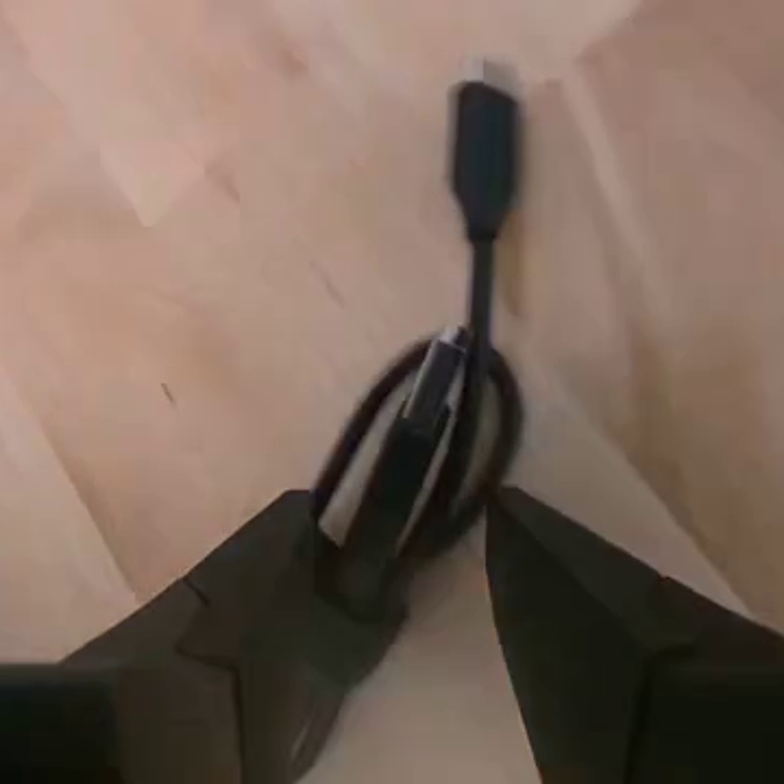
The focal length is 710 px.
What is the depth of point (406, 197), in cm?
12.3
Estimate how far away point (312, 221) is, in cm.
13.0
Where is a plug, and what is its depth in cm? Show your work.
Position in the image: (482, 99)
Opposite edges: (485, 62), (485, 242)
Apparent span = 242 - 62 = 180 px
Real span ≈ 3.1 cm
Depth = focal length × real span / apparent span = 710 × 3.1 / 180 = 12.2 cm
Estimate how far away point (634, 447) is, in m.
0.108
